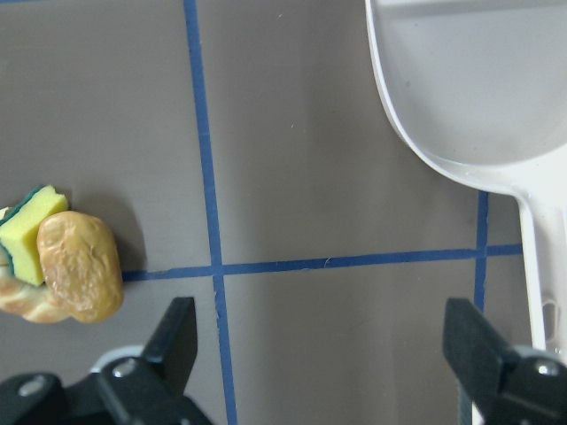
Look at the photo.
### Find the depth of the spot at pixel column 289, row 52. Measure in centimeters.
33.2 centimeters

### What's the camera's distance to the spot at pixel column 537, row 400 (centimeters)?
8.8 centimeters

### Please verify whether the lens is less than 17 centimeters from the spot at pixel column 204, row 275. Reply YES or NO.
NO

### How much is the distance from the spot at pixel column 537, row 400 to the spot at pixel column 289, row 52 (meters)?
0.301 meters

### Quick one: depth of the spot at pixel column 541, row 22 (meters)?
0.333 meters

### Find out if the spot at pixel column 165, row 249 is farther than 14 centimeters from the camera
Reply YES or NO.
YES

